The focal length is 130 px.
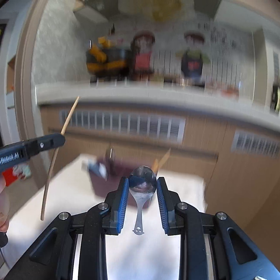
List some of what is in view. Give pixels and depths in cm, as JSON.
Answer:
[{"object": "chopstick", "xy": [54, 158], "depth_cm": 16.1}, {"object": "metal spoon", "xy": [142, 182], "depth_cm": 11.6}, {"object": "white cloth", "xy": [74, 194], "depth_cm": 36.2}]

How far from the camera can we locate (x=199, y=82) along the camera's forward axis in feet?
2.662

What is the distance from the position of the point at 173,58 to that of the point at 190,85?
0.225m

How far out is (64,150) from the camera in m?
0.644

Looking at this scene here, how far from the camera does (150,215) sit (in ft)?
1.023

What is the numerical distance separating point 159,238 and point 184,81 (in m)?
0.924

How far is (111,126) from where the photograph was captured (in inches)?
19.82

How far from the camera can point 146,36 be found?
783 mm

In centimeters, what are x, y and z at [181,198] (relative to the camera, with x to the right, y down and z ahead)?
(12.7, 17.8, 36.2)

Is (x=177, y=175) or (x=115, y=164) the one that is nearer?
(x=115, y=164)

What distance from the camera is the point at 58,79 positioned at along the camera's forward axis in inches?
26.87

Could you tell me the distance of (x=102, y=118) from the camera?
50.2 cm

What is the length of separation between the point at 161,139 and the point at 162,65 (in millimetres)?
662

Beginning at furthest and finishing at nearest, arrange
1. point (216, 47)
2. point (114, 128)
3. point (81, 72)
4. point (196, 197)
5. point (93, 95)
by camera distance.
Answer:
point (81, 72)
point (216, 47)
point (114, 128)
point (93, 95)
point (196, 197)

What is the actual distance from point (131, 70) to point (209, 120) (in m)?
0.536

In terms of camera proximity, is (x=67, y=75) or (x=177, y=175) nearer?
(x=177, y=175)

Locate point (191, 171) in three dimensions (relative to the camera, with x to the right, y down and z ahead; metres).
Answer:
(0.197, 0.119, 0.470)

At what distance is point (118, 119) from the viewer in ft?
1.593
